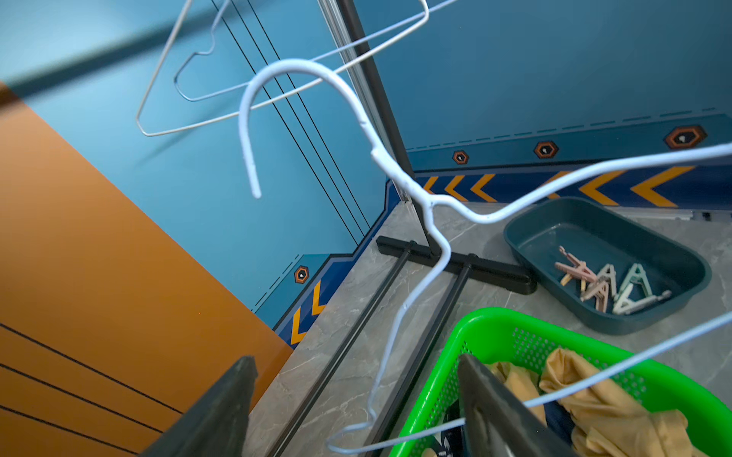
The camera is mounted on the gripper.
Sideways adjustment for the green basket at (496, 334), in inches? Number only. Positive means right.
+8.5

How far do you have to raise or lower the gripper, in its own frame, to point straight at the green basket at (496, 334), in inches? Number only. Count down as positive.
+9.2

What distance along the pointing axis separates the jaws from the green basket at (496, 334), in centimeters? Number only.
22.0

